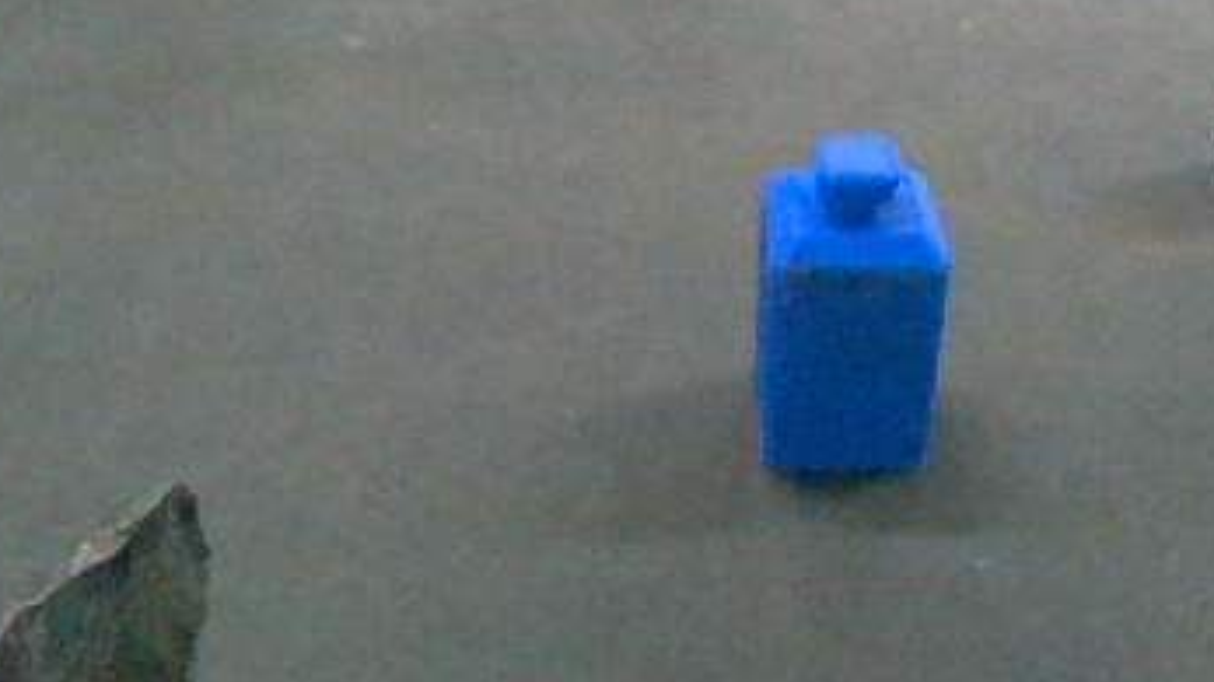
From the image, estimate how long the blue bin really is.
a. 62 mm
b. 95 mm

b. 95 mm

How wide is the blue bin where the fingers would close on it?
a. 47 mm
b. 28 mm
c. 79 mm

a. 47 mm

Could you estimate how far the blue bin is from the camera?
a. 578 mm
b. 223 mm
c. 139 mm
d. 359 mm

d. 359 mm

